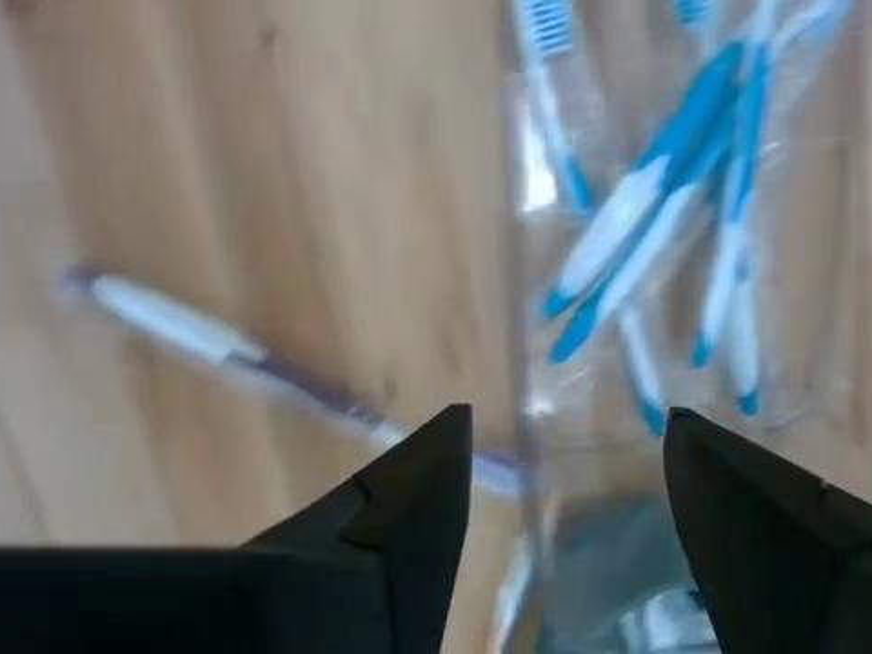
Give the depth of the toothbrush near column 645, row 184 relative to the camera. A rough figure will do. Answer in a sentence.
=> From the viewpoint of this photo, the toothbrush near column 645, row 184 is 9 inches away.
For the toothbrush near column 645, row 184, give the up-or-down offset from the gripper's boresight in the wrist image. A rough figure will do. Answer in a sentence.
=> In the tool frame, the up-or-down offset from the tool line to the toothbrush near column 645, row 184 is 1 inch up.
